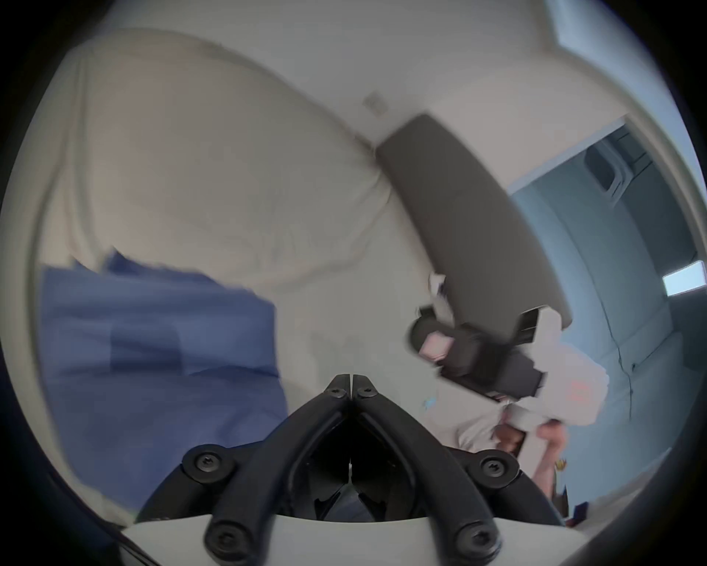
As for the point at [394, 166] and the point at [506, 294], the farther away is the point at [394, 166].
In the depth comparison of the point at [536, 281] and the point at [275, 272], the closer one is the point at [275, 272].
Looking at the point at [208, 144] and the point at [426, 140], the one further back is the point at [426, 140].
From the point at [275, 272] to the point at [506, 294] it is 82.0 cm.
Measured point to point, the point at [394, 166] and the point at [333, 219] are 88.9 cm apart.
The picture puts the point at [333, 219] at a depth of 52.5 cm.
